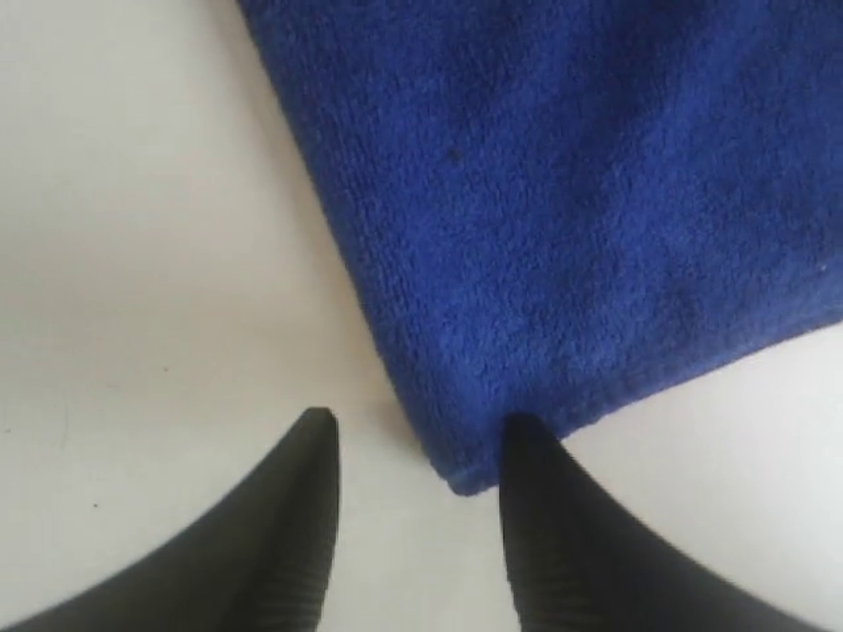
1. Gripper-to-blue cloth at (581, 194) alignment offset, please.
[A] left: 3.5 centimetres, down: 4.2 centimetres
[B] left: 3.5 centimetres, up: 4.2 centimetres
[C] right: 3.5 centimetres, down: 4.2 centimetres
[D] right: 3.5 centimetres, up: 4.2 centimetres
[D]
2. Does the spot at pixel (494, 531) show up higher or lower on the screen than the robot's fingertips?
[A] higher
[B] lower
[B]
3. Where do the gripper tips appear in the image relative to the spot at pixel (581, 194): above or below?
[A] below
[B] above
[A]
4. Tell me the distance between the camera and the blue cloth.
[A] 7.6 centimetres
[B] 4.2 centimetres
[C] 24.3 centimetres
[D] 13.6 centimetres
[D]
